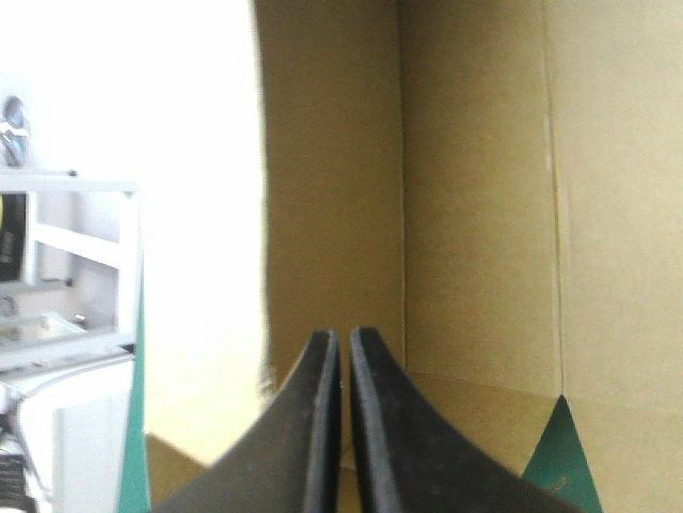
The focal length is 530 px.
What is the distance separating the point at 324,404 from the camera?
3.36 inches

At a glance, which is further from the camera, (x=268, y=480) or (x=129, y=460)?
(x=129, y=460)

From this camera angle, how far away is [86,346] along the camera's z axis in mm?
1531

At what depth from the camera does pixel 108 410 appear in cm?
133.6

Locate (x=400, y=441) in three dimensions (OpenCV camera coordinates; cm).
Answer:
(0.9, 2.9, 7.4)

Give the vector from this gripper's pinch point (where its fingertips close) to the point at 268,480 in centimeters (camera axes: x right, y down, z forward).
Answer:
(-1.0, -0.1, -5.5)

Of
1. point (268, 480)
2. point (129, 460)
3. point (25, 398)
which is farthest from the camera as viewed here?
point (25, 398)

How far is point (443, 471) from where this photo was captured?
66mm

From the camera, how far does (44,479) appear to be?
1.27 meters

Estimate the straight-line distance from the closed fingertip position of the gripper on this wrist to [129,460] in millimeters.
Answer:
665

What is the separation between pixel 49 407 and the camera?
125.1 centimetres

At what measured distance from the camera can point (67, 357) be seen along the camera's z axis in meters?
1.52

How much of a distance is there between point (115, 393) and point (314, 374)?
4.667 ft

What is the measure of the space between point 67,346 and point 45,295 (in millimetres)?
1202

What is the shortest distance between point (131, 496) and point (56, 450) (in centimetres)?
72.5

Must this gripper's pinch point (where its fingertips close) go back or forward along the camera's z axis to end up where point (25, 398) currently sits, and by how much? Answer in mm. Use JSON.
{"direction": "forward", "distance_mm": 1205}

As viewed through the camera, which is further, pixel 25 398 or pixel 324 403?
pixel 25 398

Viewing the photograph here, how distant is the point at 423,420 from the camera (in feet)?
0.26

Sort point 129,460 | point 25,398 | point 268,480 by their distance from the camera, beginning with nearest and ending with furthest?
point 268,480 < point 129,460 < point 25,398

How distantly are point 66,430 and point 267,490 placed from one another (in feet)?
4.69

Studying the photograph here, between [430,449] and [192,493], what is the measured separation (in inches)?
1.22

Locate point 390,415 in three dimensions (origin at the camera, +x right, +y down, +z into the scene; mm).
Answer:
(8, 28, 81)

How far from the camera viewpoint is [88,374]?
1.41 m

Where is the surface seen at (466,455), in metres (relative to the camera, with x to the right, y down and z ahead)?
(0.017, 0.030, 0.070)

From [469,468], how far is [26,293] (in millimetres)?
2889
